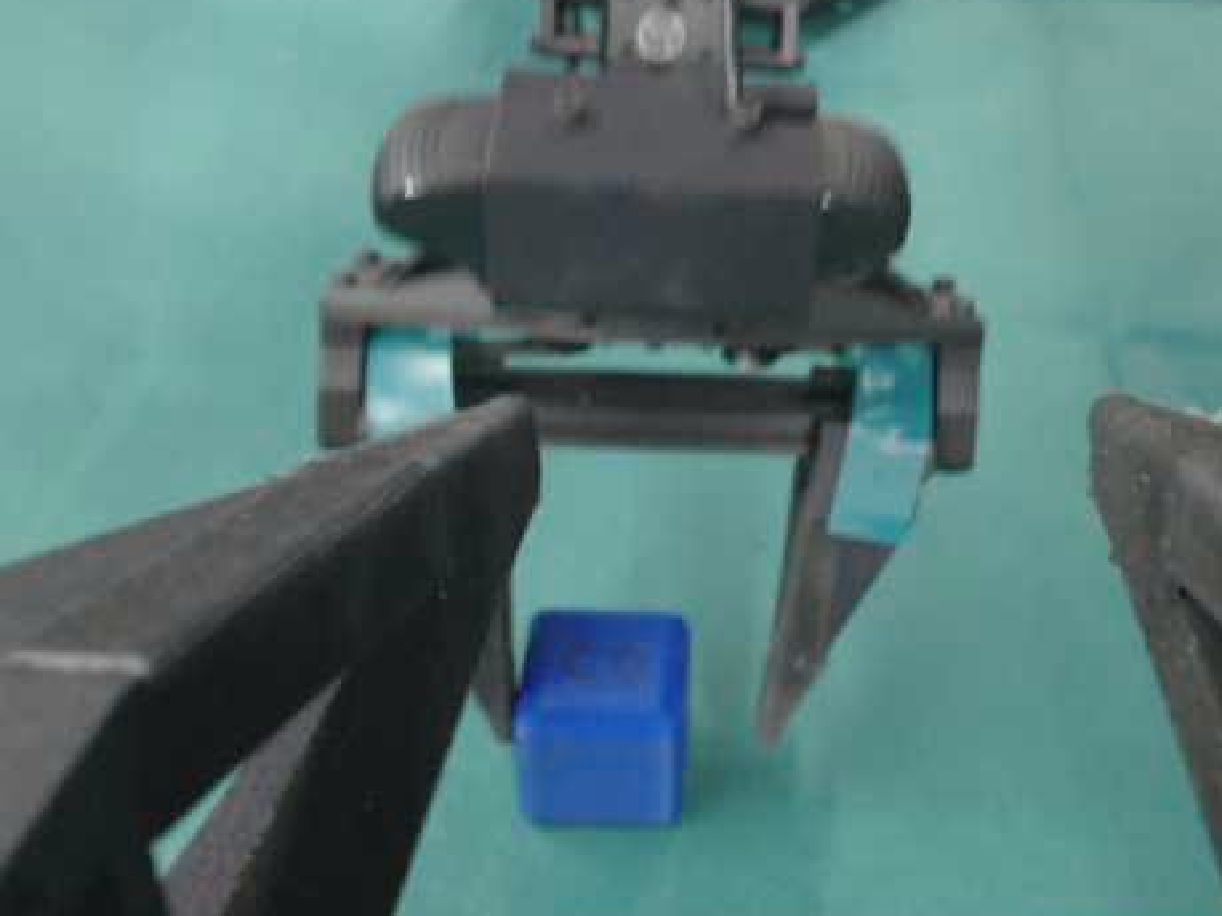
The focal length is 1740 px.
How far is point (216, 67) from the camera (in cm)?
64.6
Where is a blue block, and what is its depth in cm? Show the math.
Location: (600, 709)
Endpoints: (601, 613), (601, 824)
Apparent size = 824 − 613 = 211 px
True size ≈ 5.2 cm
Distance = focal length × true size / apparent size = 1740 × 5.2 / 211 = 42.9 cm
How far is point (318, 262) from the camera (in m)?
0.569
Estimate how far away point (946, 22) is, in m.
0.730
